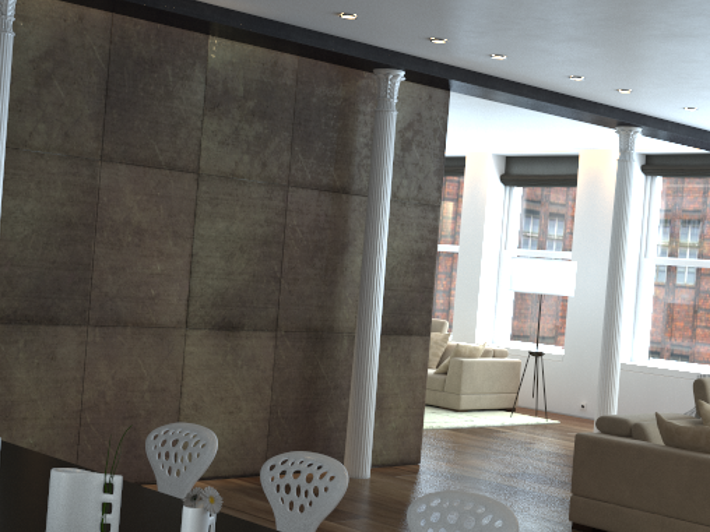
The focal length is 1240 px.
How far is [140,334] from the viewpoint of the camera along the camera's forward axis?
780 cm

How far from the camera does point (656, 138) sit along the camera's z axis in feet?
37.5

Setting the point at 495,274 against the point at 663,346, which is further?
the point at 495,274

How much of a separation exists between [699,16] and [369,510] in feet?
11.5

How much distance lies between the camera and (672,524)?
6.95 m

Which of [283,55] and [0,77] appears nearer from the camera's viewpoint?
[0,77]

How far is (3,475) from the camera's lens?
13.1 feet

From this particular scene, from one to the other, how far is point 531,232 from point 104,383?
27.2 feet

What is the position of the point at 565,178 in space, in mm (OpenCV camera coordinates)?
(2464, -1031, 14458)

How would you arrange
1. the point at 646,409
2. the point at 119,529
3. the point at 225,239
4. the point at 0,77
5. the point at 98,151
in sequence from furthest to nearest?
the point at 646,409, the point at 225,239, the point at 98,151, the point at 0,77, the point at 119,529

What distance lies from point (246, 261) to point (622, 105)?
3.72 meters

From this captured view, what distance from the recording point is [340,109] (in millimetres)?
8827

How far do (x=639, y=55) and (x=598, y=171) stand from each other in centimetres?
598

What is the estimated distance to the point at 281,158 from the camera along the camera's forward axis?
8492 millimetres

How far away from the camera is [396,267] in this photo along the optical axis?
9.29m

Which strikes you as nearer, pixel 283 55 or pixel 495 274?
pixel 283 55

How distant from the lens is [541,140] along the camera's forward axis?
520 inches

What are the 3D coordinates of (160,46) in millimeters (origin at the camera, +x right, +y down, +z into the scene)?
(-1217, -1371, 7783)

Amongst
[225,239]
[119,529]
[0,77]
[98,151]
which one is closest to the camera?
[119,529]

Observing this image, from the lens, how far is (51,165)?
7.32 metres

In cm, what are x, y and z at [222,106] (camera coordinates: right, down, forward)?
(-86, -104, 813)

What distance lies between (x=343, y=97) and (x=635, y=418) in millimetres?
3075

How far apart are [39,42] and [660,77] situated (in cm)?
426
